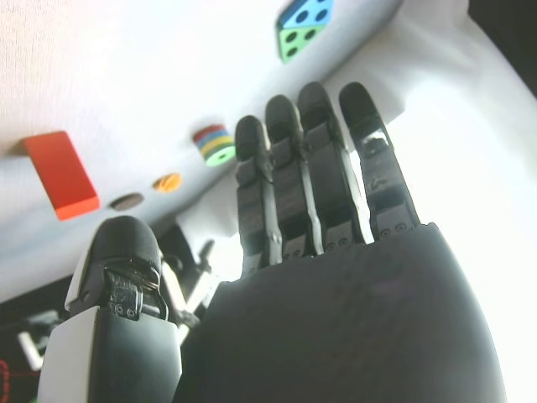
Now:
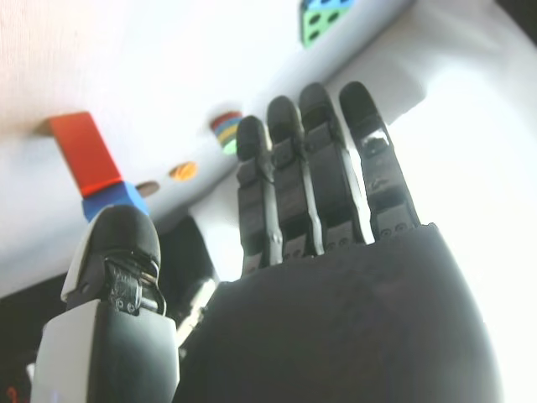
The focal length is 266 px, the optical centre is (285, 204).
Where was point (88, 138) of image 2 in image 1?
[64, 158]
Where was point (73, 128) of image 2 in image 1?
[48, 147]
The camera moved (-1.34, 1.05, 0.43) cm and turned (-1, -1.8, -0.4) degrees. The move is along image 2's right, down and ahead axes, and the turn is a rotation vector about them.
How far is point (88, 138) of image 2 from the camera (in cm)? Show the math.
In image 1: (64, 158)
Lens distortion: too large to triangulate
Estimated depth ≈ 20.7 cm
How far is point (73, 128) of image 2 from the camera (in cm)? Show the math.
In image 1: (48, 147)
Lens distortion: too large to triangulate
Estimated depth ≈ 20.5 cm
